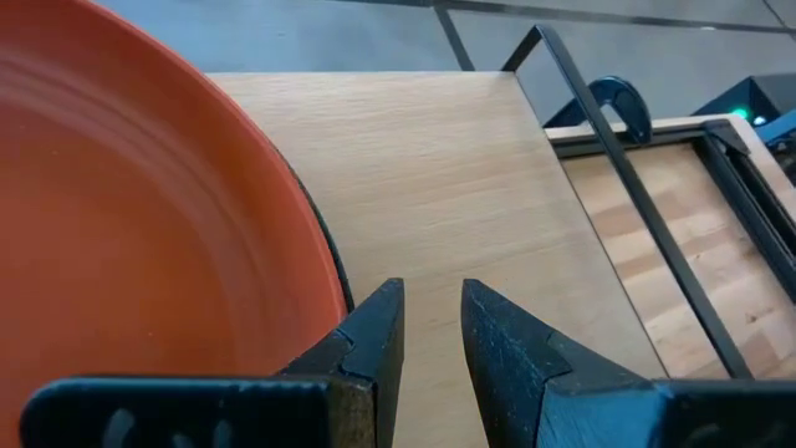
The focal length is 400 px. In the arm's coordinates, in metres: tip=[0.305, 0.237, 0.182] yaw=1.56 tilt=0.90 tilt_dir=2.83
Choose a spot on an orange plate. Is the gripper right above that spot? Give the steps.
Orange plate: at (124, 237)
Going straight down, the gripper lands at: (385, 335)
Gap right in the picture ≈ -0.090 m
Gap up in the picture ≈ 0.024 m
Picture right, in the arm's axes = (cos(yaw), sin(yaw)) = (cos(1.56), sin(1.56)) = (0.011, 1.000)
Picture up, in the arm's axes = (-sin(yaw), cos(yaw)) = (-1.000, 0.011)
Move = gap right · picture right + gap up · picture up = -0.090 · (0.011, 1.000) + 0.024 · (-1.000, 0.011) = (-0.025, -0.090) m
Target = tip + move = (0.305, 0.237) + (-0.025, -0.090) = (0.280, 0.147) m
Length of the move = √((-0.025)² + (-0.090)²) = 0.093 m
Lined up (within 0.02 m)? 0.093 ≥ 0.02, so no
